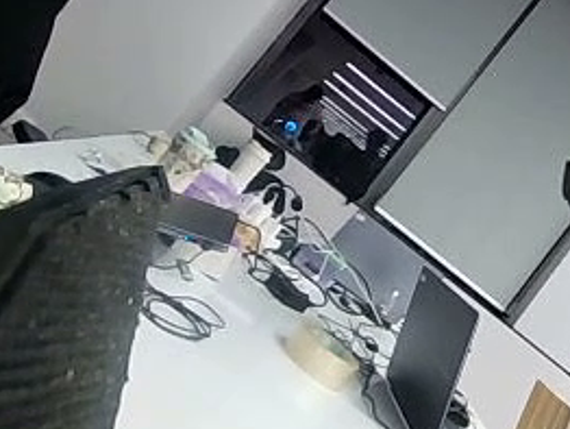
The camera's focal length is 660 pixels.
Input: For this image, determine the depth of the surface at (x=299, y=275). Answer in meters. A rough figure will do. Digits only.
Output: 1.62
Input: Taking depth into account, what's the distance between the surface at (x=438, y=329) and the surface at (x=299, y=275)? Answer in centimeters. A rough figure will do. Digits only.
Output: 54
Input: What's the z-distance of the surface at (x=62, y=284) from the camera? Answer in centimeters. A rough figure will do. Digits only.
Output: 7
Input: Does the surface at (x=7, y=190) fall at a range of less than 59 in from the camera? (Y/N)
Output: Y.
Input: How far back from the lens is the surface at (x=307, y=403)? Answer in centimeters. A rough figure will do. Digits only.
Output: 89
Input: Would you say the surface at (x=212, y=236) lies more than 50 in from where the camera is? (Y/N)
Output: N.
